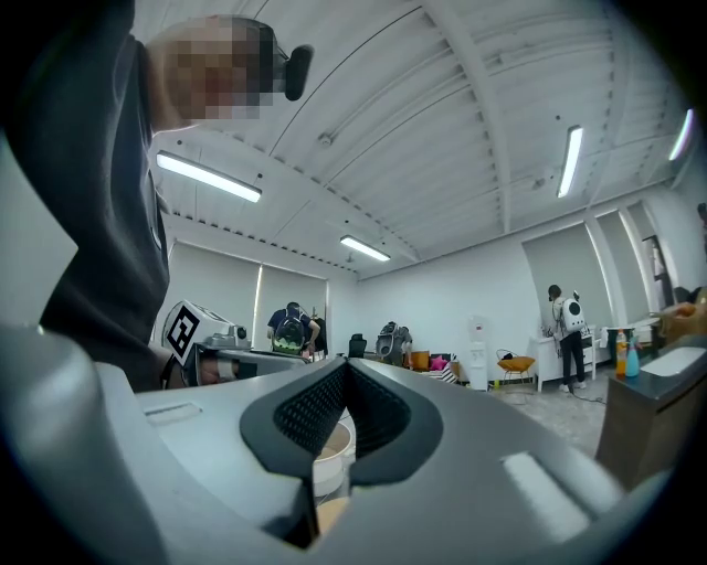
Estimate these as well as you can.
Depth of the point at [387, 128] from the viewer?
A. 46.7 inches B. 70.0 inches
A.
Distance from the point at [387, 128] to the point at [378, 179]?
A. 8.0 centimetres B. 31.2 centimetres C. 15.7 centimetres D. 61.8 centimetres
D.
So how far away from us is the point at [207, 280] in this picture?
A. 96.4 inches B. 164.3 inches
A.
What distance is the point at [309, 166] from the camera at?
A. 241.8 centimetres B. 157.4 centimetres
B.
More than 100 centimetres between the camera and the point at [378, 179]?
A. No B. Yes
B.
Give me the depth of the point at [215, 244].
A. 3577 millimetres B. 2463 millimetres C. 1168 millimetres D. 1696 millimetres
B.
